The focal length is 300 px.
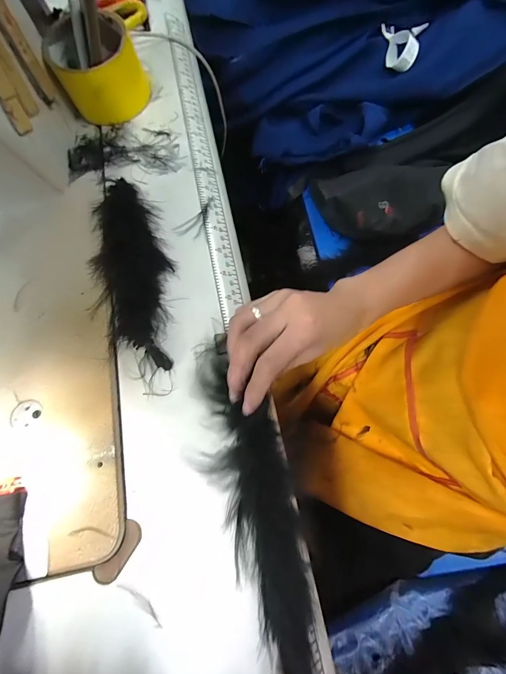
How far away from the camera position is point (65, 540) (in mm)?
223

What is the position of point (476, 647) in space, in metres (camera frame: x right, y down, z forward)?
(0.318, 0.441, 0.432)

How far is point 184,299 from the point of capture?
0.27m

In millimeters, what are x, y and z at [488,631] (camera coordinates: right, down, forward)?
(336, 421, 433)

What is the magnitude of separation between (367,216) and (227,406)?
46.0 centimetres

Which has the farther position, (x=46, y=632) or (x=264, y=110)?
(x=264, y=110)

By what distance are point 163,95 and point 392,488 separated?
515mm

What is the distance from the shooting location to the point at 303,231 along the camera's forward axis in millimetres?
1095

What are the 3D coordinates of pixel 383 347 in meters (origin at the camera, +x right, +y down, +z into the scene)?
(0.155, 0.013, 0.355)

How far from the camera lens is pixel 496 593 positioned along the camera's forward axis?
0.44 meters

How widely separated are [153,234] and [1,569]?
278 mm

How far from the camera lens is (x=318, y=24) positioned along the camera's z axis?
1.941ft

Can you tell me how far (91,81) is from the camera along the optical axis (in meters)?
0.29

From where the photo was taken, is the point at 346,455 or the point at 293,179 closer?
the point at 346,455

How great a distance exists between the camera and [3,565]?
21.6cm

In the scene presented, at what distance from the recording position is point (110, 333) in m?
0.27

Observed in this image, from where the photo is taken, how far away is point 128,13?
1.250 feet

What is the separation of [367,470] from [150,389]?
269 millimetres

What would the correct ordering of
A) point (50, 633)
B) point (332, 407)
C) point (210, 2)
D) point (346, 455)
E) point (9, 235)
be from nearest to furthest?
point (50, 633) → point (9, 235) → point (346, 455) → point (332, 407) → point (210, 2)

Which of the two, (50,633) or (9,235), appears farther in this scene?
(9,235)

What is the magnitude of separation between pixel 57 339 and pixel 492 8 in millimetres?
963

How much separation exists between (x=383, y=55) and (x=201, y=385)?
76.8cm

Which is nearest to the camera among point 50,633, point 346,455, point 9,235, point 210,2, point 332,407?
point 50,633
